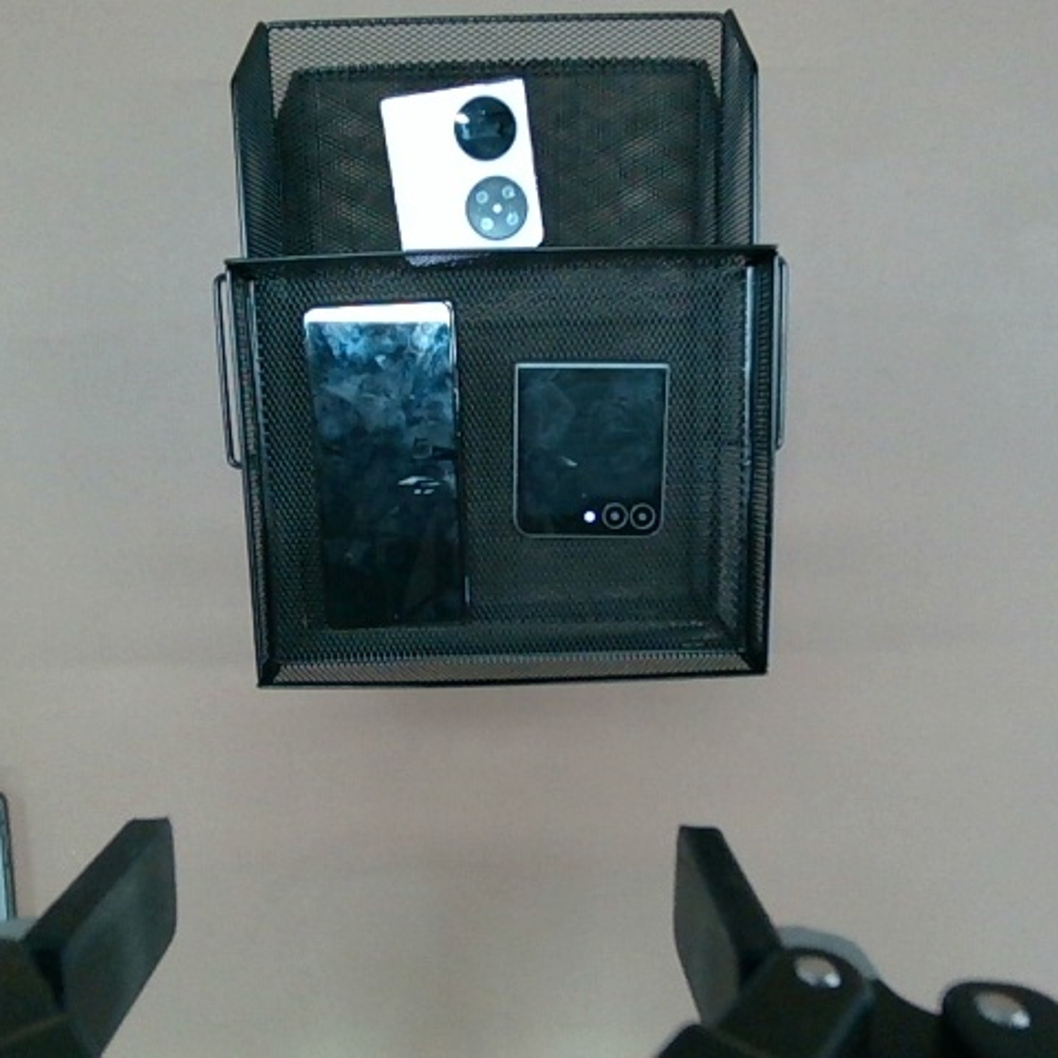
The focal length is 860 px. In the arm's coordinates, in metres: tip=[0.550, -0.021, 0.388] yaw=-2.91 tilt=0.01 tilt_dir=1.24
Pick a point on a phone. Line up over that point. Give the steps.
Phone: at (382, 362)
Spot straight below the gripper: (465, 587)
Offset right in the image ≈ -0.037 m
Offset up in the image ≈ 0.108 m
Image right, in the arm's axes = (cos(yaw), sin(yaw)) = (cos(-2.91), sin(-2.91)) = (-0.973, -0.230)
Image up, in the arm's axes = (-sin(yaw), cos(yaw)) = (0.230, -0.973)
Move = offset right × image right + offset up × image up = -0.037 × (-0.973, -0.230) + 0.108 × (0.230, -0.973) = (0.061, -0.097) m
Goal = tip + move = (0.550, -0.021) + (0.061, -0.097) = (0.611, -0.118) m
Length of the move = √(0.061² + (-0.097)²) = 0.115 m
Lined up before the move (within 0.02 m)? 0.115 ≥ 0.02, so no
